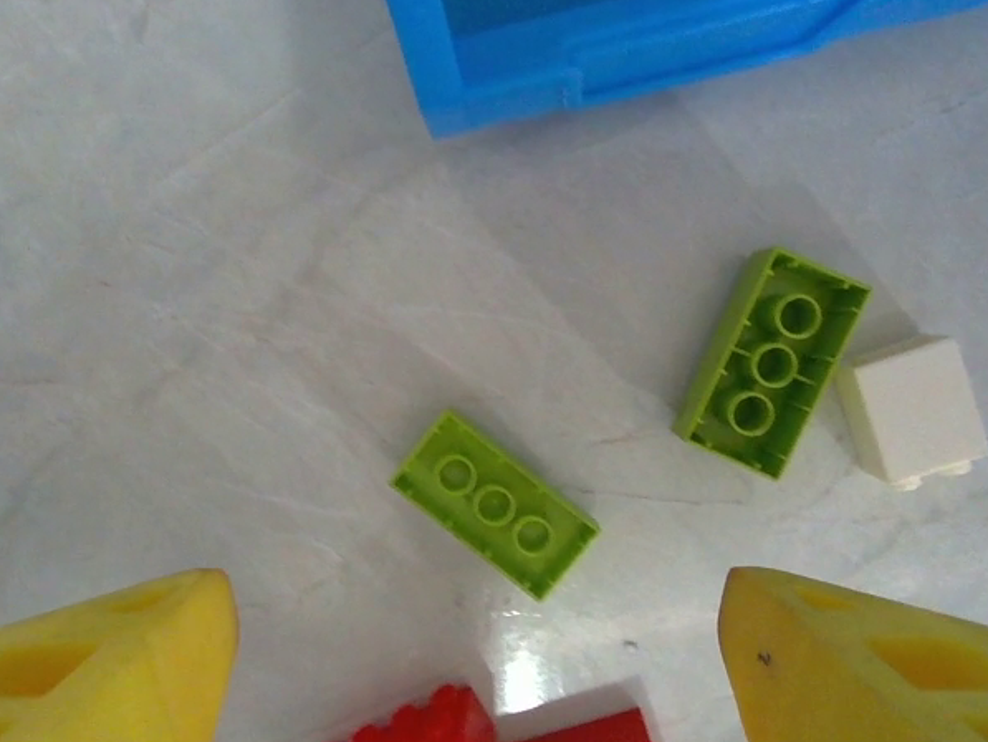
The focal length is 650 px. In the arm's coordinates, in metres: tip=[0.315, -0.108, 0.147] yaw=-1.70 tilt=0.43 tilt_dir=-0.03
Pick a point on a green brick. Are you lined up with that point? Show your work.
Green brick: at (495, 504)
Going straight down, the gripper lands at: (490, 458)
Error right in the image: about 0.001 m
Error up in the image: about -0.016 m
Image right, in the arm's axes = (cos(yaw), sin(yaw)) = (cos(-1.70), sin(-1.70)) = (-0.129, -0.992)
Image up, in the arm's axes = (-sin(yaw), cos(yaw)) = (0.992, -0.129)
Move = error right * image right + error up * image up = 0.001 * (-0.129, -0.992) + (-0.016) * (0.992, -0.129) = (-0.016, 0.001) m
New position = tip + move = (0.315, -0.108) + (-0.016, 0.001) = (0.299, -0.107) m
Distance to move = sqrt((-0.016)^2 + 0.001^2) = 0.016 m
Lined up (within 0.02 m)? 0.016 < 0.02, so yes
